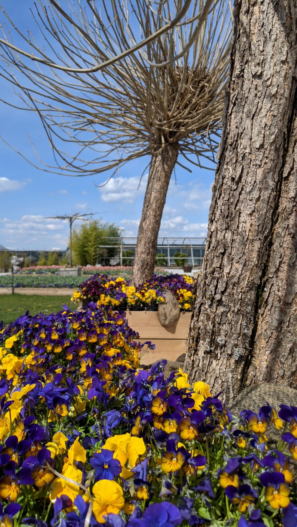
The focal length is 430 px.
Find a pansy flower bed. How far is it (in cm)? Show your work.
Pixel: (136, 294)
Endpoints: (74, 292), (192, 291)
Span in the image = √((192 - 74)² + (292 - 291)²) = 118 px
Actual span ≈ 83.5 cm
Depth = focal length · actual span / span in the image = 430 · 83.5 / 118 = 304.3 cm
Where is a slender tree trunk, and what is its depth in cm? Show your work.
Pixel: (153, 212)
Endpoints: (138, 284), (167, 144)
Span in the image = √((167 - 138)² + (284 - 144)²) = 143 px
Actual span ≈ 105.8 cm
Depth = focal length · actual span / span in the image = 430 · 105.8 / 143 = 318.1 cm
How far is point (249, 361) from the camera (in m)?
1.53
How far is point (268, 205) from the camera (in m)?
1.49
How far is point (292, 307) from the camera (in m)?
1.51
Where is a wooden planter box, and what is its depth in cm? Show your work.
Pixel: (160, 335)
Endpoints: (127, 320), (186, 346)
Span in the image = √((186 - 127)² + (346 - 320)²) = 64 px
Actual span ≈ 41.8 cm
Depth = focal length · actual span / span in the image = 430 · 41.8 / 64 = 280.8 cm
